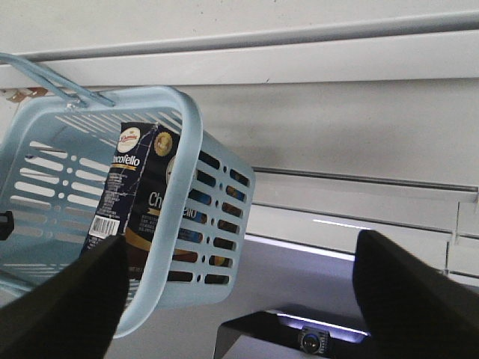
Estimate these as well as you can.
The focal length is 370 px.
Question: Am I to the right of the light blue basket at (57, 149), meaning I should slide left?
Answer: Yes.

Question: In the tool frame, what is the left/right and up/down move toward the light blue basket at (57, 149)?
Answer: Left 215 mm, down 71 mm.

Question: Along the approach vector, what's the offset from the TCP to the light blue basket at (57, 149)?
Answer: About 325 mm.

